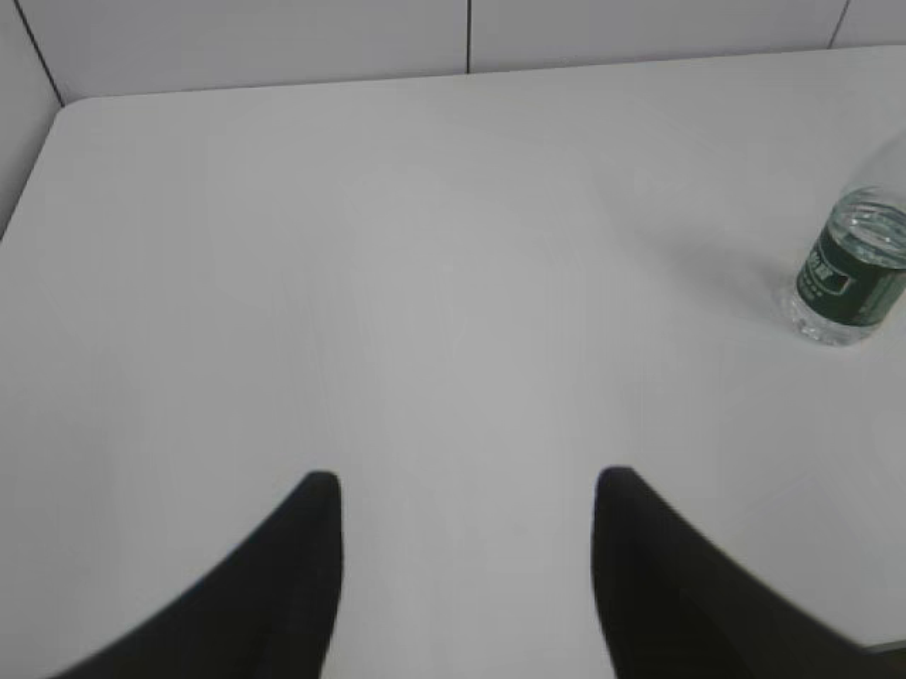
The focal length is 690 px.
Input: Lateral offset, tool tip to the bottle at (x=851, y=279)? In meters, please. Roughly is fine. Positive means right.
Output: 0.23
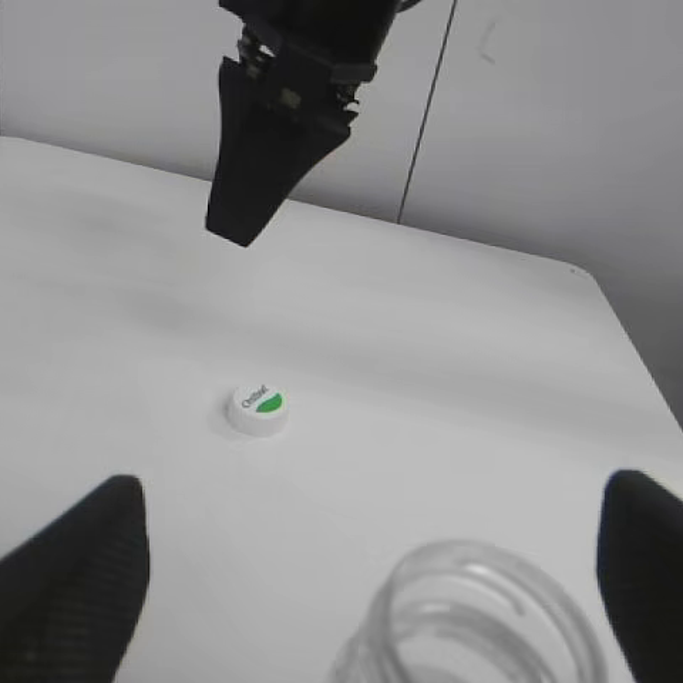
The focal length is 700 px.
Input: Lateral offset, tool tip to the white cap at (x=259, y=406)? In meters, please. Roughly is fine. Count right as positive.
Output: -0.06
